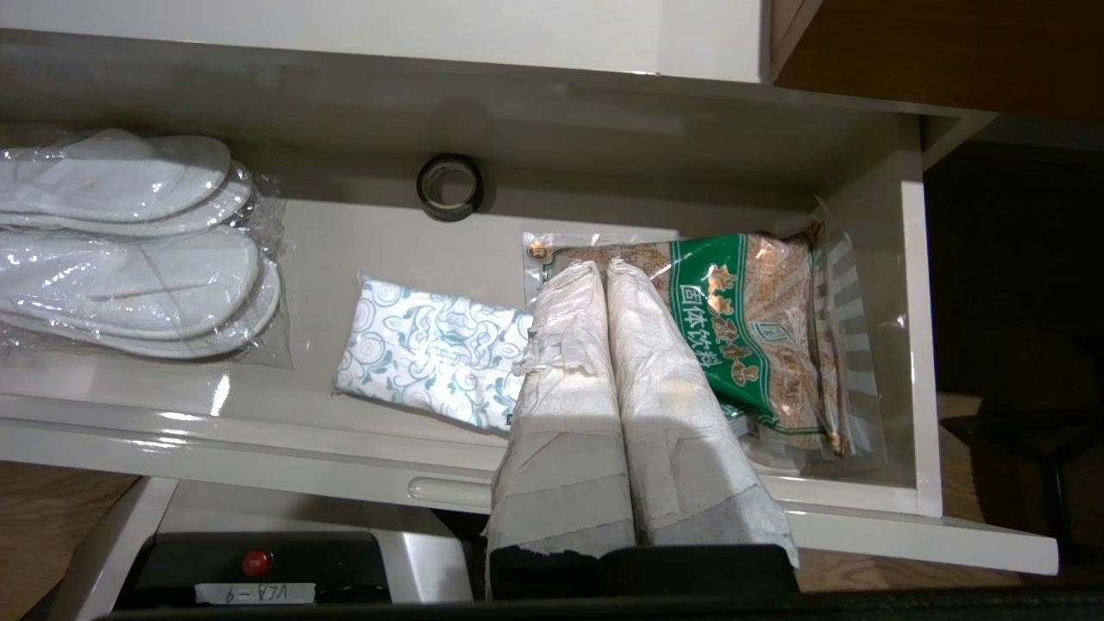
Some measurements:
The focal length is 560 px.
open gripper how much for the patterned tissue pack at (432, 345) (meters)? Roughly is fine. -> About 0.10 meters, judging by the image.
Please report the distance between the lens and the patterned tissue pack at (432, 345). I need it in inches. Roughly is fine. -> Close to 19 inches.
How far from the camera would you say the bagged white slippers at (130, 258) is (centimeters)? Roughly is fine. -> 49 centimeters or so.
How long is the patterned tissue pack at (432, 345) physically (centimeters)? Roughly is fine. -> I'd guess 15 centimeters.
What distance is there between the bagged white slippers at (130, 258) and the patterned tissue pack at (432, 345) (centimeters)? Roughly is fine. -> Approximately 29 centimeters.
